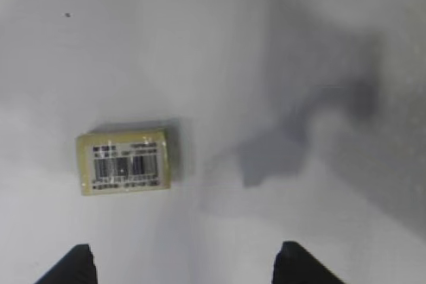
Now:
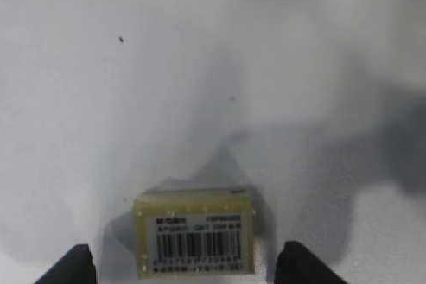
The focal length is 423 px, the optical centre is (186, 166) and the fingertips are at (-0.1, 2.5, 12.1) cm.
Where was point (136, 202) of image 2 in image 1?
[77, 139]
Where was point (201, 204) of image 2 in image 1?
[126, 137]
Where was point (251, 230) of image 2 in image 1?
[165, 154]
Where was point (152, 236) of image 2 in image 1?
[90, 161]
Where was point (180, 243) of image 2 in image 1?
[111, 166]
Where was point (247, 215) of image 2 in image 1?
[161, 142]
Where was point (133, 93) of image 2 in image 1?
[75, 56]
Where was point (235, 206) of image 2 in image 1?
[152, 137]
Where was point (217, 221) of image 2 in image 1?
[139, 147]
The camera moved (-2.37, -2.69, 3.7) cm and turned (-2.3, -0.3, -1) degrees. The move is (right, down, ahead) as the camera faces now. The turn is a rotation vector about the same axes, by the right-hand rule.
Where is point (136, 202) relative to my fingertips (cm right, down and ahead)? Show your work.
Match in image 1: (77, 139)
Lens distortion: small
Without the rotation = (77, 139) rotated by (2.3, 0.3, 1) degrees = (80, 120)
Disparity in y = 120 − 202 = -82 px
Pixels from centre = 120 − 166 = -46 px
Depth = (focal length × move down − pixels from centre × move ahead) ÷ disparity = (423 × (-2.69) − (-46) × 3.7) ÷ (-82) = (-1137.87 − (-170.2)) ÷ (-82) = -967.67 ÷ (-82) = 11.8 cm
Right of the camera = (x − centre x) × depth ÷ focal length = (136 − 186) × 11.8 ÷ 423 = -1.4 cm
Down from the camera = (y − centre y) × depth ÷ focal length = (202 − 166) × 11.8 ÷ 423 = 1.0 cm
Offset = (right, down, depth) − fingertips = (-1.4, 1.0, 11.8) − (-0.1, 2.5, 12.1) = (-1.3, -1.5, -0.3) cm
Between the fingers? maybe
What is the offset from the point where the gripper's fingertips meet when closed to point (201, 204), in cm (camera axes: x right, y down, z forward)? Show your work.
Match in image 1: (126, 137)
Lens distortion: small
Without the rotation = (126, 137) rotated by (2.3, 0.3, 1) degrees = (129, 119)
Disparity in y = 119 − 204 = -85 px
Pixels from centre = 119 − 166 = -47 px
Depth = (focal length × move down − pixels from centre × move ahead) ÷ disparity = (423 × (-2.69) − (-47) × 3.7) ÷ (-85) = (-1137.87 − (-173.9)) ÷ (-85) = -963.97 ÷ (-85) = 11.3 cm
Right of the camera = (x − centre x) × depth ÷ focal length = (201 − 186) × 11.3 ÷ 423 = 0.4 cm
Down from the camera = (y − centre y) × depth ÷ focal length = (204 − 166) × 11.3 ÷ 423 = 1.0 cm
Offset = (right, down, depth) − fingertips = (0.4, 1.0, 11.3) − (-0.1, 2.5, 12.1) = (0.5, -1.5, -0.8) cm
Between the fingers? maybe
